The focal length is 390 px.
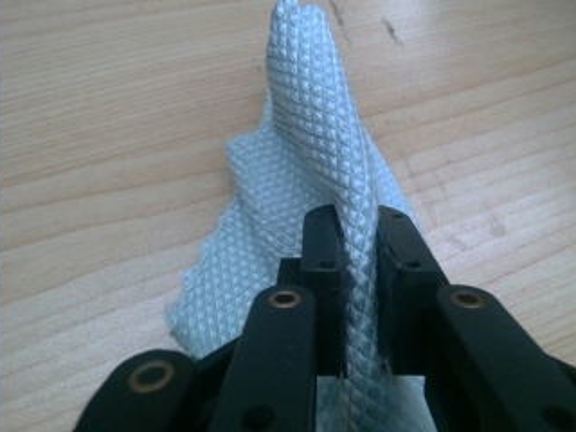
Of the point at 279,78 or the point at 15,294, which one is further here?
the point at 15,294

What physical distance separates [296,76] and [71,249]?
95 mm

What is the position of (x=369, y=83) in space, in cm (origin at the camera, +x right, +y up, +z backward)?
(3.5, 5.6, -16.2)

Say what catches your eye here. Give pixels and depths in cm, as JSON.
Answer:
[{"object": "cloth", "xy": [310, 143], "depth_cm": 10.0}]

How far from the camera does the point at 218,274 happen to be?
0.366 feet

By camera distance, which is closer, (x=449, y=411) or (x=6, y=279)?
(x=449, y=411)

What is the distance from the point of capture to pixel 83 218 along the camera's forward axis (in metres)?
0.141

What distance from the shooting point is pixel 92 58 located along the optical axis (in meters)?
0.172

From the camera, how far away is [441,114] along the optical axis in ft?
0.507

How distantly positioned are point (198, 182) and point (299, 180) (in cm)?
4.4

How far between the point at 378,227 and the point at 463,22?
0.456ft

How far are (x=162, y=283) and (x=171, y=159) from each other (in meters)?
0.048

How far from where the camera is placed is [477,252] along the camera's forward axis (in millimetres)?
131

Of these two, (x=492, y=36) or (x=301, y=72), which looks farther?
(x=492, y=36)

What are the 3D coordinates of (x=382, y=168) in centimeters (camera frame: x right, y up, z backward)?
(3.4, 1.7, -14.0)

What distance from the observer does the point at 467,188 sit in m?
0.141

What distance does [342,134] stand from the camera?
0.321 ft

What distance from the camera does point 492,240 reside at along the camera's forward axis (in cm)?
13.2
